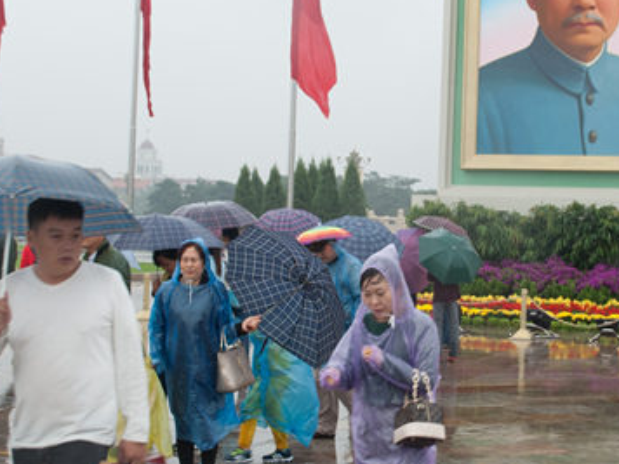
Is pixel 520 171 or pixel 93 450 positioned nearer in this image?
pixel 93 450

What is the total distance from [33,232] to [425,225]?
9.54 m

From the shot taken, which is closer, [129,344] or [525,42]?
[129,344]

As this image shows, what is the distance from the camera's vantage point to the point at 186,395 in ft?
22.6

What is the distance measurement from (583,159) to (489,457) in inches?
486

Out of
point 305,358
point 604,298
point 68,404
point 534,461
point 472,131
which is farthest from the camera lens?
point 472,131

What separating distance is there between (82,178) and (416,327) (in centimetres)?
146

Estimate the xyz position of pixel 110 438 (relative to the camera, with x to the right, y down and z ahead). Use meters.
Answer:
(-0.68, 0.72, 4.16)

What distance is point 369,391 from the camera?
15.7ft

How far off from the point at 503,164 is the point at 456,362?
24.6 feet

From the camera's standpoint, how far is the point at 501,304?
1765 cm

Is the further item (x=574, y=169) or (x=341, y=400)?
(x=574, y=169)

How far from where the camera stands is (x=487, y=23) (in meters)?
20.1

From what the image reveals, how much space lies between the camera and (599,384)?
1164cm

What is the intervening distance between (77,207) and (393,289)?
132 cm

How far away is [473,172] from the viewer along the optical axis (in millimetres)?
20452

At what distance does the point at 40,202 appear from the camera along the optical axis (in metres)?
4.20

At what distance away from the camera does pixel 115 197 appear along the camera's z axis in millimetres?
4620

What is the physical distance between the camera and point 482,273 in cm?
1864

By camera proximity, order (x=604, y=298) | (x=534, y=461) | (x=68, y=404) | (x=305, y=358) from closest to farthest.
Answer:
(x=68, y=404) → (x=305, y=358) → (x=534, y=461) → (x=604, y=298)

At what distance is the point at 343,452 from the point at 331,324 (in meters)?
1.83

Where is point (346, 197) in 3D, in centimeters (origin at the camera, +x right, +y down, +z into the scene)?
(143, -131, 4366)

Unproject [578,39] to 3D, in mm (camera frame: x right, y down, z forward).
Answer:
(4584, -3310, 19335)
